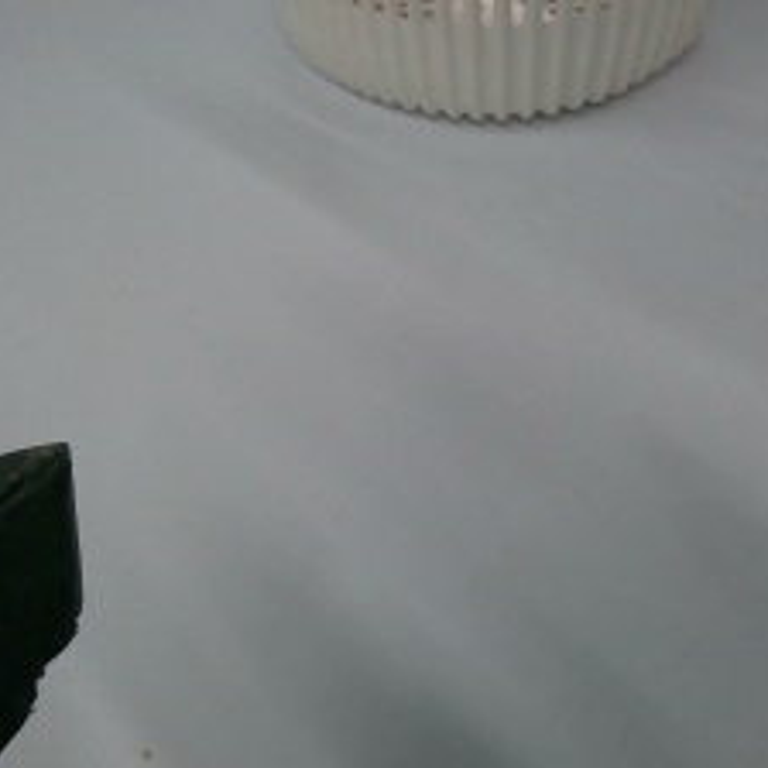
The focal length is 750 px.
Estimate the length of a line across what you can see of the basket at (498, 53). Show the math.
Real size ~ 11.0 cm
Opposite edges: (310, 61), (670, 61)
Size in the image = 670 - 310 = 360 px
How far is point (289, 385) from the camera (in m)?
0.180
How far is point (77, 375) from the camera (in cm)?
19.1
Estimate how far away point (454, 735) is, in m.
0.131
